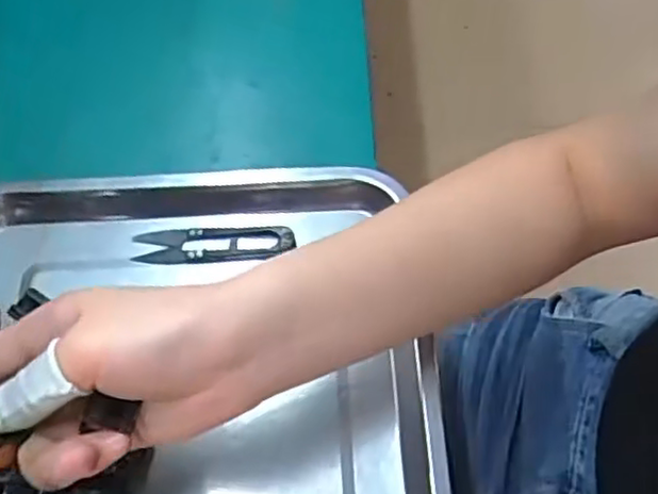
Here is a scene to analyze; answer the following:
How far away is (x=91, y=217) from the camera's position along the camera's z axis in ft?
1.534

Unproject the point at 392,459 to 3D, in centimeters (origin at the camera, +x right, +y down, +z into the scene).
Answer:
(3.6, 11.8, 40.1)

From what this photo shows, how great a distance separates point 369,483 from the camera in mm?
398

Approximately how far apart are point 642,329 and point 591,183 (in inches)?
7.00

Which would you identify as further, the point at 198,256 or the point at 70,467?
the point at 198,256

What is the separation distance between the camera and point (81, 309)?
30.7 cm

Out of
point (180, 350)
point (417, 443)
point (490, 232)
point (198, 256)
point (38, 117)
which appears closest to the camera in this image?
point (180, 350)

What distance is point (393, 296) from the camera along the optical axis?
328 millimetres

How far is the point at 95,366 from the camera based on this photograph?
11.21 inches

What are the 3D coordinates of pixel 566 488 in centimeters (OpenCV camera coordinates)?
(15.5, 15.6, 46.2)

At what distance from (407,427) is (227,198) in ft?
0.598

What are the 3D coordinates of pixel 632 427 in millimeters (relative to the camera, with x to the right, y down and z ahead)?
(180, 107, 416)

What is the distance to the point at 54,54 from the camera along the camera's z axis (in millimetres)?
833

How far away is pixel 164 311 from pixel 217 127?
0.240 metres

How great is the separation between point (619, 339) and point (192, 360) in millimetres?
329

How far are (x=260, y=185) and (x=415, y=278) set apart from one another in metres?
0.163

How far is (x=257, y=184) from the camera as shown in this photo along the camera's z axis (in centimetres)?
46.1

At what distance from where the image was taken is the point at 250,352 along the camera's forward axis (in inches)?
11.66

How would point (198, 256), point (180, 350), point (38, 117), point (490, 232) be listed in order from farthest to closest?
point (38, 117) → point (198, 256) → point (490, 232) → point (180, 350)

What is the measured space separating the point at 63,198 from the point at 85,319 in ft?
0.614

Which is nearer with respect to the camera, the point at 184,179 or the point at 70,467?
the point at 70,467

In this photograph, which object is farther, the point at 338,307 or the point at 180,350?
the point at 338,307

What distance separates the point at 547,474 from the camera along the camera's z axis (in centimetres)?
47.3
